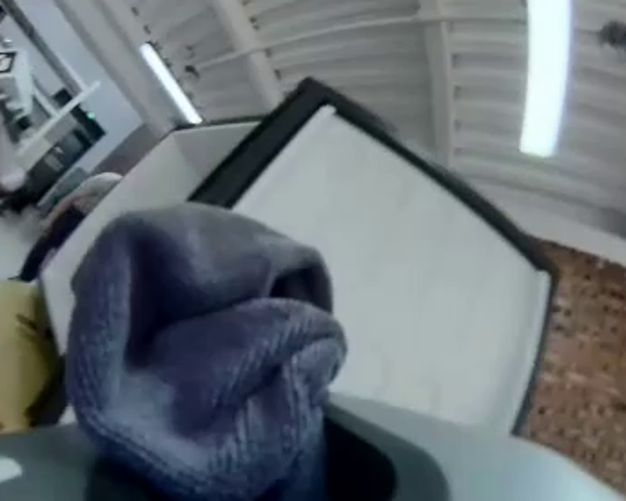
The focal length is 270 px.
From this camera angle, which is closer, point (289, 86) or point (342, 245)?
point (342, 245)

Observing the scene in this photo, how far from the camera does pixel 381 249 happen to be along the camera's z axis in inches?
10.75

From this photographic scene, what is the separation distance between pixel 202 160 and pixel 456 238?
49.8 cm

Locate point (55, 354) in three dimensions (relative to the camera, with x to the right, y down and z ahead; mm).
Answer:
(-370, 153, 276)

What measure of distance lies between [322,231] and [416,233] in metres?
0.108

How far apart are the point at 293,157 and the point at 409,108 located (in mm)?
2040

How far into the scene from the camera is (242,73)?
2.374 meters

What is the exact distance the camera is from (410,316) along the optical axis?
259mm

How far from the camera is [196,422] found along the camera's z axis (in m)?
0.060

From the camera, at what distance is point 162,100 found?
3104 mm

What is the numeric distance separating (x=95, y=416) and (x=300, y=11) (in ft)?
7.978

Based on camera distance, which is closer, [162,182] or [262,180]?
[262,180]

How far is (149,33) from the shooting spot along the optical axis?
2.373 metres

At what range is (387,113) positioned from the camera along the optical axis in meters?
2.040

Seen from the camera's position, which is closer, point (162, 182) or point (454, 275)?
point (454, 275)

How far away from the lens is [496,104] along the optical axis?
1541 mm

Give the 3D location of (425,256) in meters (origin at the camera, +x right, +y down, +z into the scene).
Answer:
(0.120, 0.006, 0.285)

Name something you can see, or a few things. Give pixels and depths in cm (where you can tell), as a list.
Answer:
- cloth [205, 351]
- door [396, 275]: 26.9 cm
